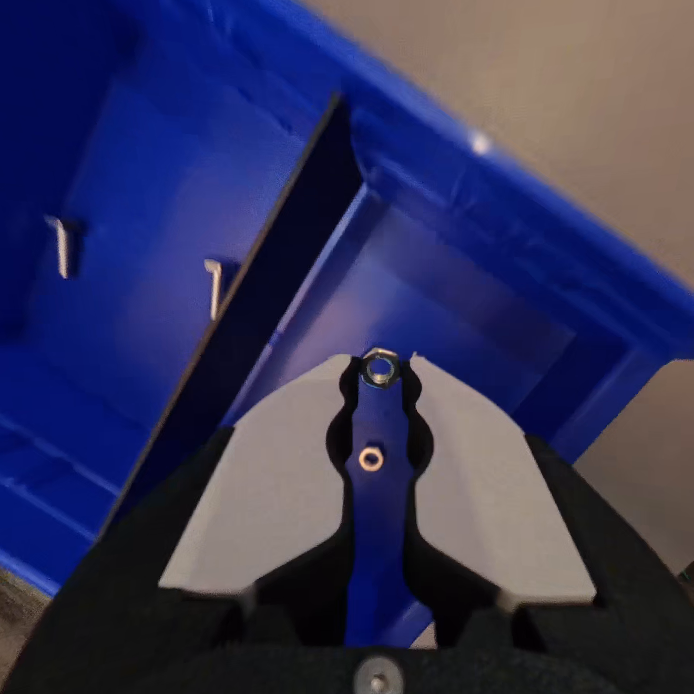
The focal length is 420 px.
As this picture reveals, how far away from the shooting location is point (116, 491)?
214 mm

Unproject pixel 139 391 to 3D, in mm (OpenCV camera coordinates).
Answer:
(-120, 28, 260)

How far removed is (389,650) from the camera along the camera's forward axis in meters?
0.048

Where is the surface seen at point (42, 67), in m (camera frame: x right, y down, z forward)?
(-0.126, -0.116, 0.207)

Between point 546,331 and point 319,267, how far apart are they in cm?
12.2

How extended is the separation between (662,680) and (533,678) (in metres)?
0.018

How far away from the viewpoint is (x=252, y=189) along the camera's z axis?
0.229 meters

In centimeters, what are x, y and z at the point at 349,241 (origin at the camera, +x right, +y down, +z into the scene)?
(0.3, -5.2, 22.4)

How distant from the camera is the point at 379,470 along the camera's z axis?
0.239 meters

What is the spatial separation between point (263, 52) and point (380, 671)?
17.2 cm

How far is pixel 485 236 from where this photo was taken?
166 mm

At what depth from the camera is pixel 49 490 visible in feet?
0.649

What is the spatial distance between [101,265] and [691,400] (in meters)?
0.324

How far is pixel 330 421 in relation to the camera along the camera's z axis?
0.096 metres

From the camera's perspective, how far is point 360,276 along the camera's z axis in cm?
22.5

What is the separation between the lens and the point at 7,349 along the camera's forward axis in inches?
10.25

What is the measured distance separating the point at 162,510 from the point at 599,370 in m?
0.172
